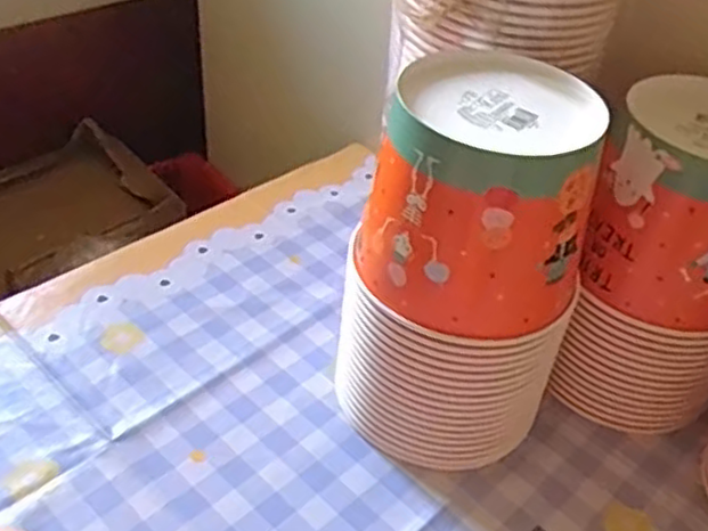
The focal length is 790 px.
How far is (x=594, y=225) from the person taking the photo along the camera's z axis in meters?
0.575

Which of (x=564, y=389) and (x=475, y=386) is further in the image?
(x=564, y=389)

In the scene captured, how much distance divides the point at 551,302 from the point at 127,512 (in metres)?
0.323

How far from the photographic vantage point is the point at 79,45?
3.698ft

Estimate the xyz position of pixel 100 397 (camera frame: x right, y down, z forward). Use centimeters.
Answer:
(-19.9, 10.3, 62.3)

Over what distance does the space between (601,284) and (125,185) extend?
0.765 m

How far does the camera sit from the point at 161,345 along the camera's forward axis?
26.32 inches

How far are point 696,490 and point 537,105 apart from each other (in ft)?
1.072

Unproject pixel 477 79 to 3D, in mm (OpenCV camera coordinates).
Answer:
(82, -124, 521)

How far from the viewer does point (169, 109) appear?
130.6cm

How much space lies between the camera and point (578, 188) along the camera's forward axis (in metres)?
0.468

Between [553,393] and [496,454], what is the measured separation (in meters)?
0.084

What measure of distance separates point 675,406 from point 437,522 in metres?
0.229

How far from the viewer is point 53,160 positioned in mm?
1174

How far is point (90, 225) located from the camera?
109.1 cm

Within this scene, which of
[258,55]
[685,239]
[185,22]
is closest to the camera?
[685,239]

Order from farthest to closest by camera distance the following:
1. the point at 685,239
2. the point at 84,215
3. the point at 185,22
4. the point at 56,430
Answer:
the point at 185,22 → the point at 84,215 → the point at 56,430 → the point at 685,239

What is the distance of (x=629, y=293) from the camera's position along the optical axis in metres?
0.576

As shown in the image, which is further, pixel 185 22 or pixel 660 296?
pixel 185 22

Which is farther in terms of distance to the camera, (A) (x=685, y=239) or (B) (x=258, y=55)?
(B) (x=258, y=55)

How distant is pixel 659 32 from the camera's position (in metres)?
0.813

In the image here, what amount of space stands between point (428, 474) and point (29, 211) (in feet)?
2.369

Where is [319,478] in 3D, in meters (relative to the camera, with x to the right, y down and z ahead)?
(-0.025, 0.157, 0.584)
